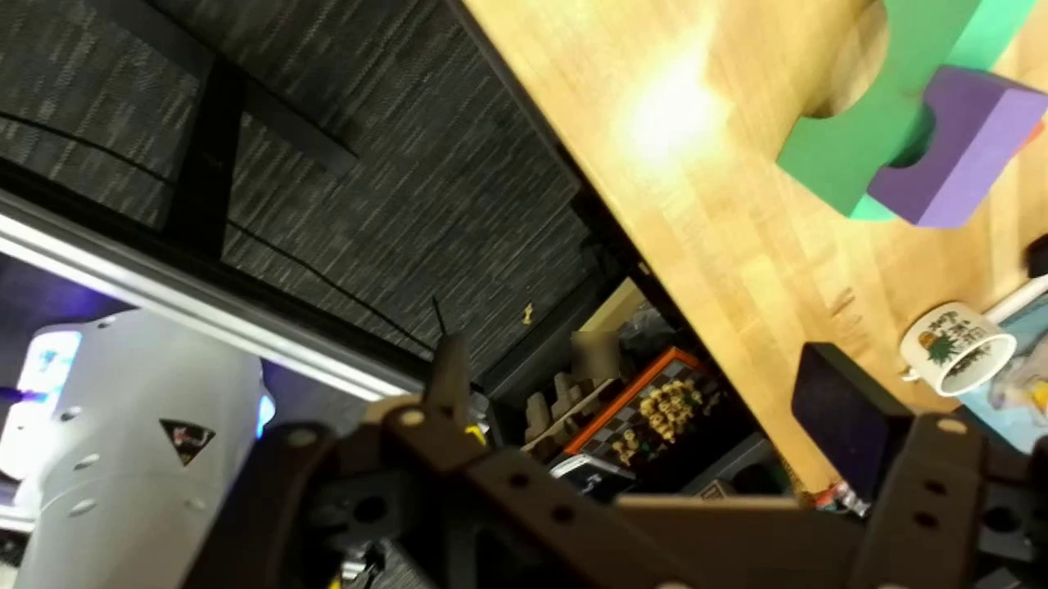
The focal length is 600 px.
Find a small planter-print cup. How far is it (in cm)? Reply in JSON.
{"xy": [954, 347], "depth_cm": 58.1}
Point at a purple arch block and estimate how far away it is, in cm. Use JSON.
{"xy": [970, 155], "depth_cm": 30.8}
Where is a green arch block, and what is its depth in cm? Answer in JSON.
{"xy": [909, 90], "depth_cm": 33.4}
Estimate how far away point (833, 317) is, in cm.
55.9
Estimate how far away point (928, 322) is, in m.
0.606
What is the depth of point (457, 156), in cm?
147.9
